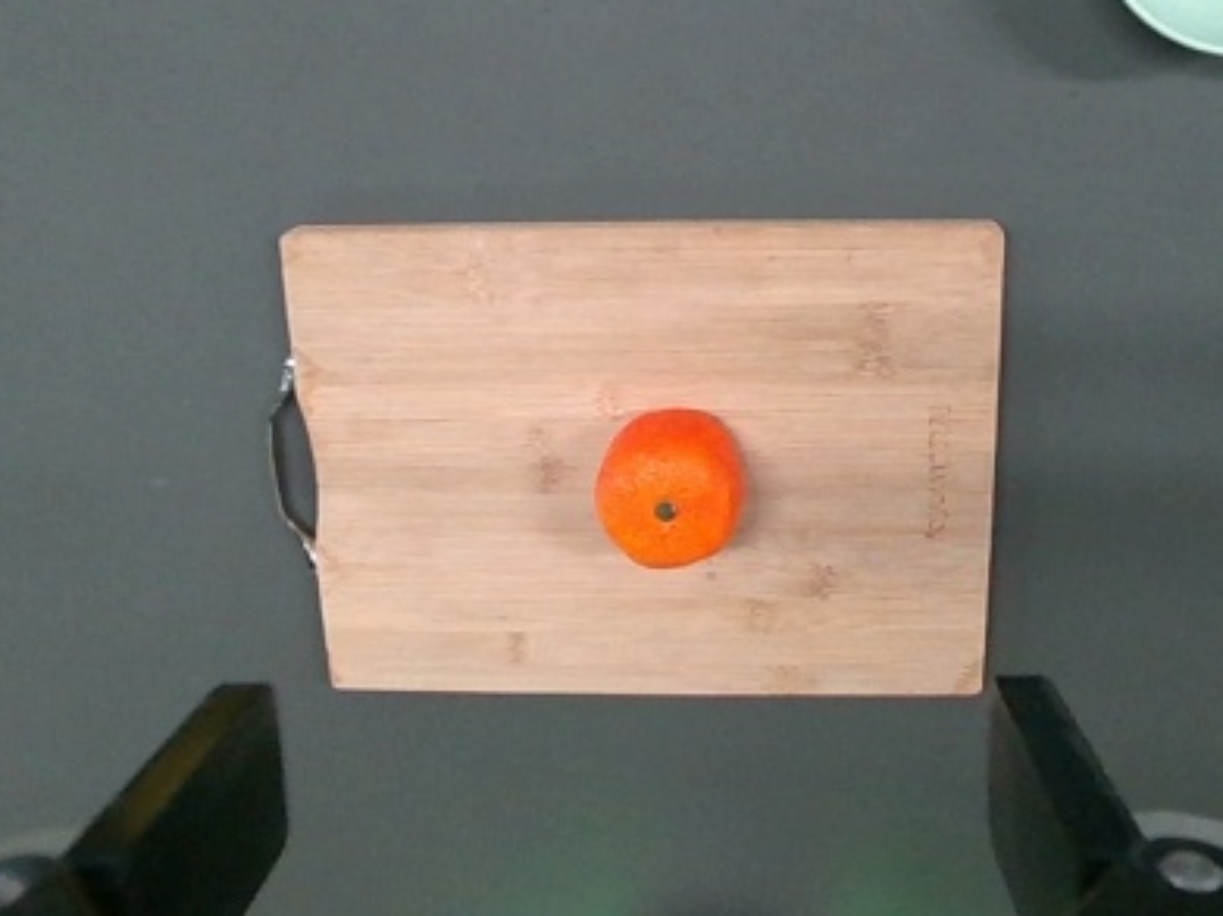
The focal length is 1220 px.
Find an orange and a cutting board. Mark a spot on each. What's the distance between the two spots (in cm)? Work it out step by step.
Orange: at (667, 483), depth ≈ 52.2 cm
Cutting board: at (473, 357), depth ≈ 57.0 cm
Difference in the image plane ≈ 10.6 cm
Depth difference = 57.0 − 52.2 = 4.8 cm
Distance = √(difference in the image plane² + depth difference²) = √(10.6² + 4.8²) = 11.6 cm
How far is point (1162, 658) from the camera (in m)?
0.61
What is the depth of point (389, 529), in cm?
59.6
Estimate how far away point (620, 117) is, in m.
0.55
